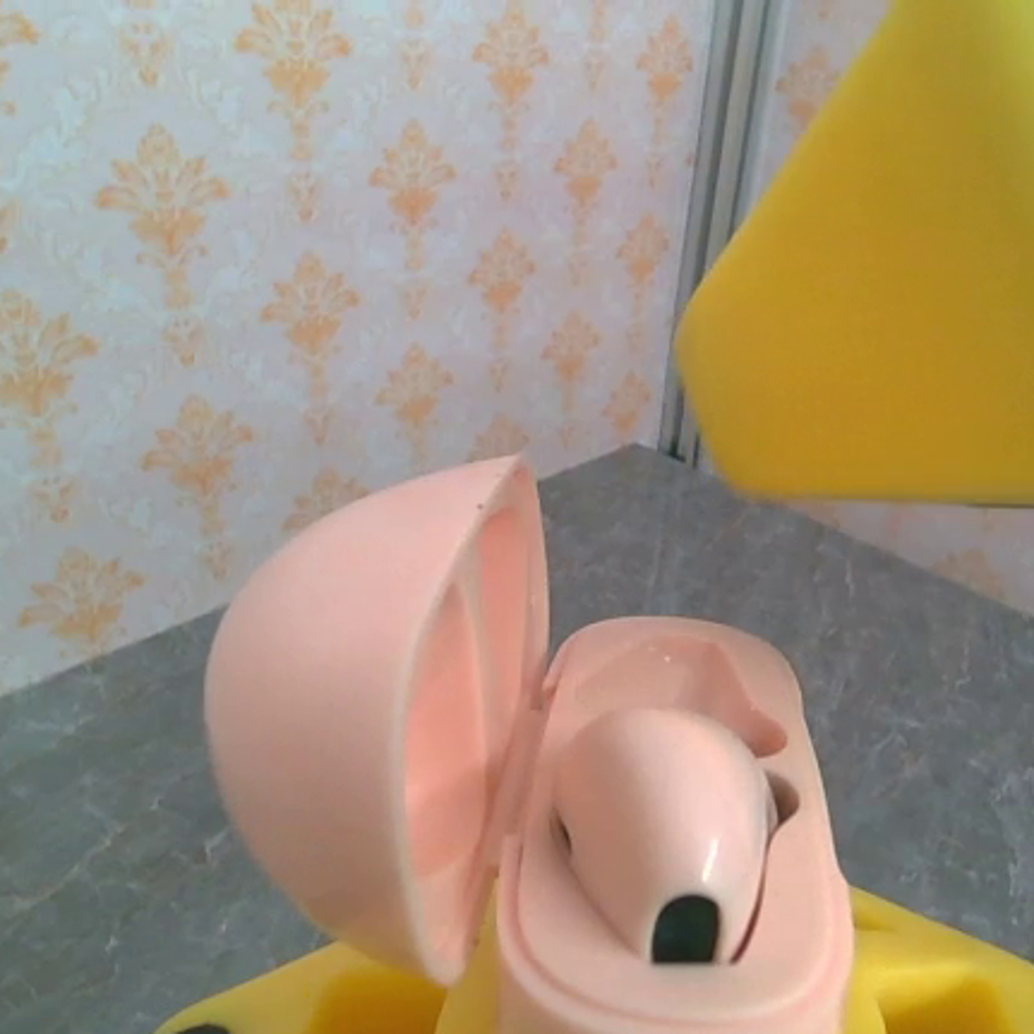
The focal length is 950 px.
Prompt: Is the earbud on the right-hand or left-hand side of the pale pink charging case at pixel x=392, y=725 in this picture?
[A] left
[B] right
Response: B

Prompt: Would the earbud turn out narrow enough for fingers spreading to 3 centimetres?
[A] Yes
[B] No
Response: A

